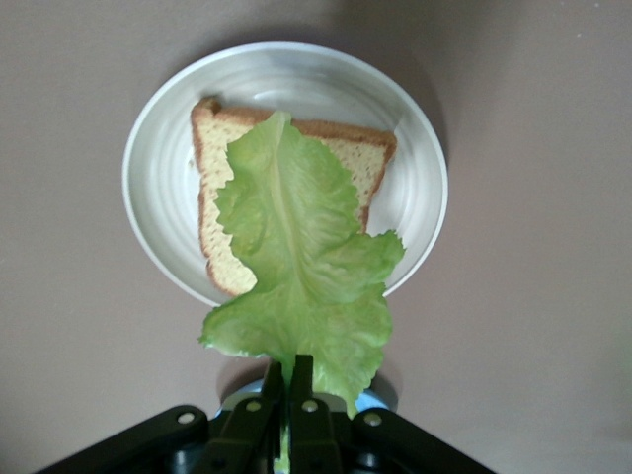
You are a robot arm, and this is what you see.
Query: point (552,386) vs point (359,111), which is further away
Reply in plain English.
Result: In terms of distance to the camera, between point (552,386) and point (359,111) the larger belongs to point (552,386).
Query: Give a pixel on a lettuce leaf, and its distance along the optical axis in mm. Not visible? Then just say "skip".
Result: (301,267), 146 millimeters
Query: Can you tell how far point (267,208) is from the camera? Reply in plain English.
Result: Measured from the camera, point (267,208) is 145 millimeters away.
